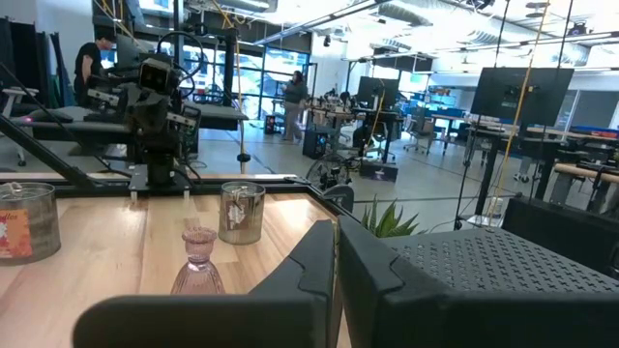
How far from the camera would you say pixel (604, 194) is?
It's about 212 cm away.
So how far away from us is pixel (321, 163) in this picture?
That's 311 cm.
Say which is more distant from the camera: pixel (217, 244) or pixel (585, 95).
That would be pixel (585, 95).
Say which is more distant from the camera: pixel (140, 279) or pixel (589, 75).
Pixel (589, 75) is the farther one.
